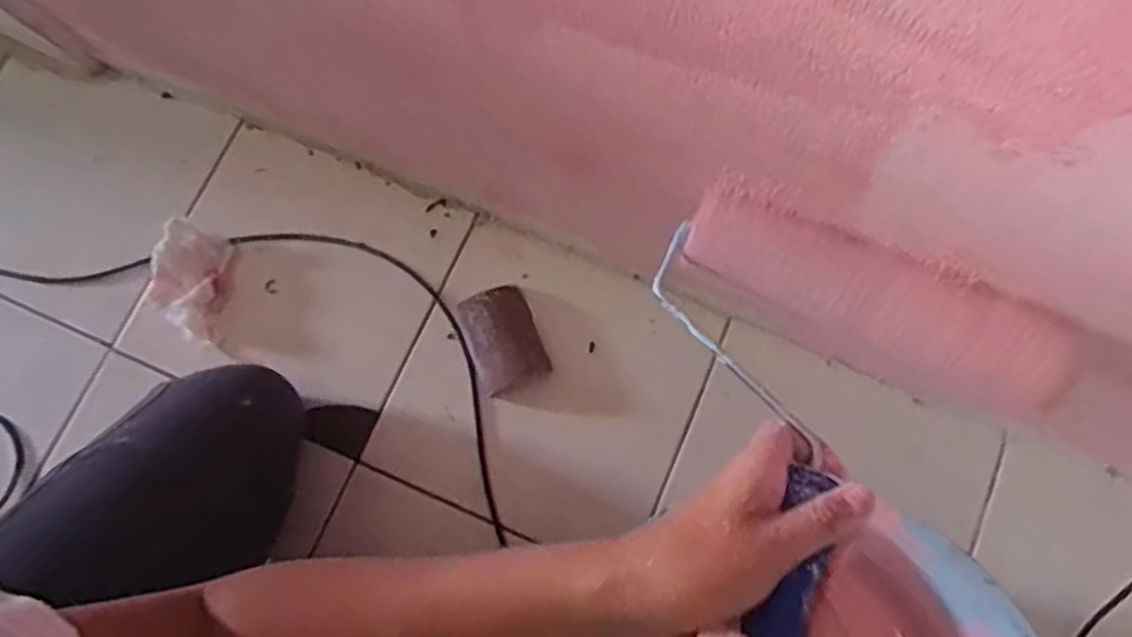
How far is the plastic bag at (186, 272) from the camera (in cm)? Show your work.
Edge pixels: (205, 231), (186, 338)
True size ~ 11.6 cm
Size in the image = sqrt((205 - 186)**2 + (338 - 231)**2) = 109 px
Focal length ~ 760 px
Distance = focal length * true size / size in the image = 760 * 11.6 / 109 = 80.9 cm
